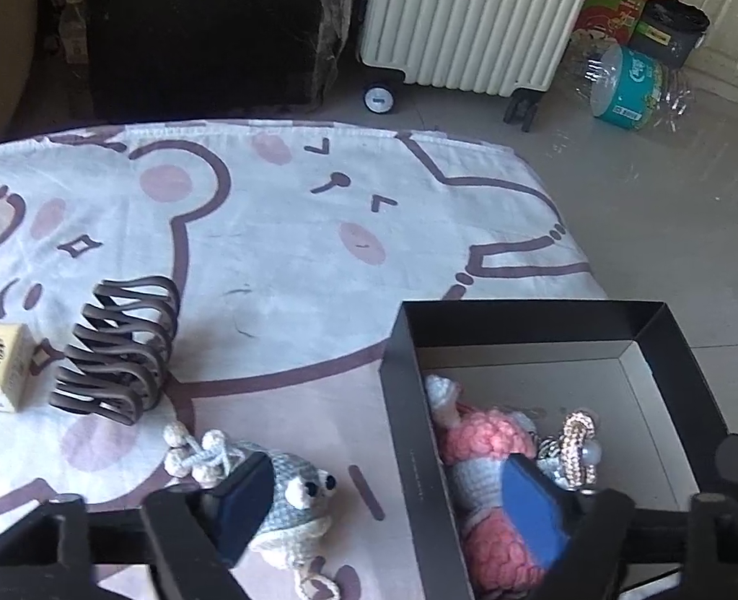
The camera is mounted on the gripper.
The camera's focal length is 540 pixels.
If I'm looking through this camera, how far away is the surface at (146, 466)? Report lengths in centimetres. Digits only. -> 27.6
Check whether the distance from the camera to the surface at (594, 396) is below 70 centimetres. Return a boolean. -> True
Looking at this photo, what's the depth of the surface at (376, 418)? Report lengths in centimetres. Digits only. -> 32.2
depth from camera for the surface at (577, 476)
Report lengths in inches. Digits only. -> 10.4
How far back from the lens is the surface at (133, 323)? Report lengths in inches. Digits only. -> 11.3
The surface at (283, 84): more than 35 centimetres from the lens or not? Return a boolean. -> True
